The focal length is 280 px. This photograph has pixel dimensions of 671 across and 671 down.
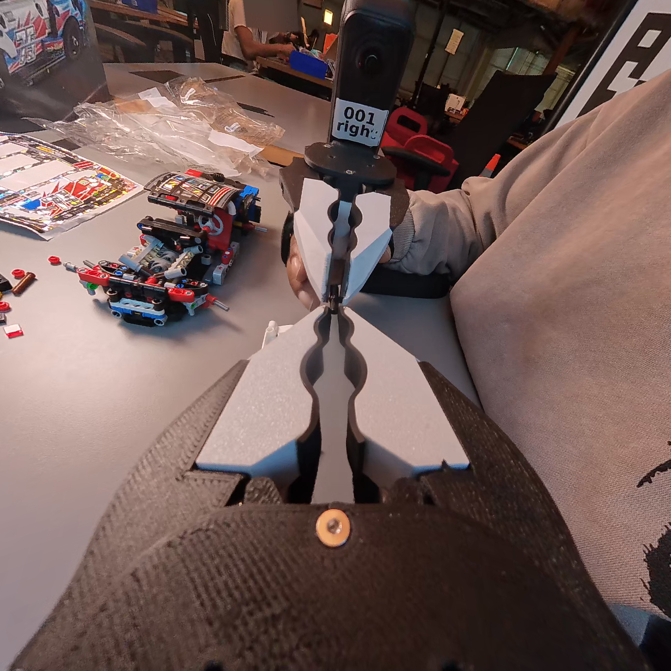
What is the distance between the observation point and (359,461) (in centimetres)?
7.8

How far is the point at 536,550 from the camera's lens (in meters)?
0.051

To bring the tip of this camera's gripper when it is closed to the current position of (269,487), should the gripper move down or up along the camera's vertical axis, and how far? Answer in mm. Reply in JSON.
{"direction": "down", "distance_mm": 46}

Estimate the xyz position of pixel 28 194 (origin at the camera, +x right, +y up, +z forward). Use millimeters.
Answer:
(-328, 151, 301)

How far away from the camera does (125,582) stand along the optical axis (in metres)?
0.044

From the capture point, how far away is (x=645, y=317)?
182mm

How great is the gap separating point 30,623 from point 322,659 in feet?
0.552

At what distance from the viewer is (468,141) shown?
1.118 meters

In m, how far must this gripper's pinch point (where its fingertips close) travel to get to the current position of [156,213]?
0.340

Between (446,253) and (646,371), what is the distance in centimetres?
23.4

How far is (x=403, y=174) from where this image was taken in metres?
1.017

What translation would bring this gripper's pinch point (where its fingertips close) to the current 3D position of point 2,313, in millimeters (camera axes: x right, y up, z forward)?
(-249, 2, 58)

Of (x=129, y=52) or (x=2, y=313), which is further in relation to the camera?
(x=129, y=52)

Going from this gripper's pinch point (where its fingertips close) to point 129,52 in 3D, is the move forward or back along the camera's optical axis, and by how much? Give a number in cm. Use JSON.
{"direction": "forward", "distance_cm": 55.5}

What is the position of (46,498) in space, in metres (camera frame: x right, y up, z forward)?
(-0.150, -0.084, 0.146)

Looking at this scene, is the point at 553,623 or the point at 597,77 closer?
the point at 553,623

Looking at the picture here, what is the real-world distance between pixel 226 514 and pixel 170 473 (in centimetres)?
2.0

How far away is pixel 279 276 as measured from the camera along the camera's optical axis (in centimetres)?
33.4

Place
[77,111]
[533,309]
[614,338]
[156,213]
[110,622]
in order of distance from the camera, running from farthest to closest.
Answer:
[77,111]
[156,213]
[533,309]
[614,338]
[110,622]

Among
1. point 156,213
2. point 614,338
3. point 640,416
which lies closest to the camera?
point 640,416

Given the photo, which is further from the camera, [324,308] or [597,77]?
[597,77]

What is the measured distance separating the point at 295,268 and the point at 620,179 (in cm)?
27.5

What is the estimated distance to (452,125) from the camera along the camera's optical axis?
13.146ft

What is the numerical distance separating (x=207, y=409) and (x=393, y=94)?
0.762ft

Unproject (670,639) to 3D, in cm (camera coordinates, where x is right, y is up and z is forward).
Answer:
(19.3, -17.5, 16.2)

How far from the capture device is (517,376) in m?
0.245

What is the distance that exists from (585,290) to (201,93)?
69.3 centimetres
